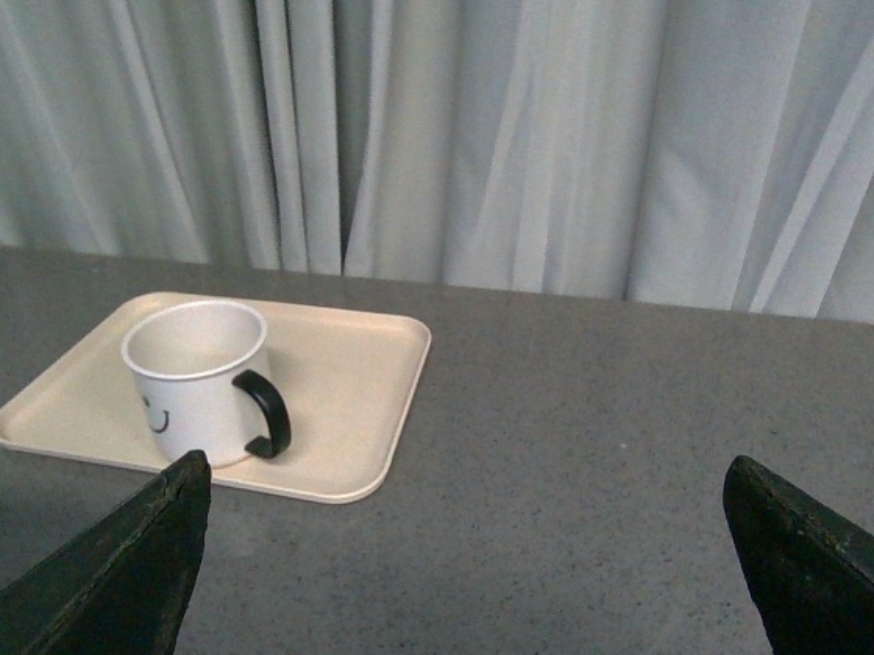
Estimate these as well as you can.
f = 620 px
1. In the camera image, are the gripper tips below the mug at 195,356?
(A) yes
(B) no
(A)
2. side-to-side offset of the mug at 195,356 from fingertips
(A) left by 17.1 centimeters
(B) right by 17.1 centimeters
(A)
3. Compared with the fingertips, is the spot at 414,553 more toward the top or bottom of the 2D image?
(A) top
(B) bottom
(B)
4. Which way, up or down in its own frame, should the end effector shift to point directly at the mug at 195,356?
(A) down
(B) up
(A)
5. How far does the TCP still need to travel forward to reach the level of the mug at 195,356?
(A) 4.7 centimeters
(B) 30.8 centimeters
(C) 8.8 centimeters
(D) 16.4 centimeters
(B)
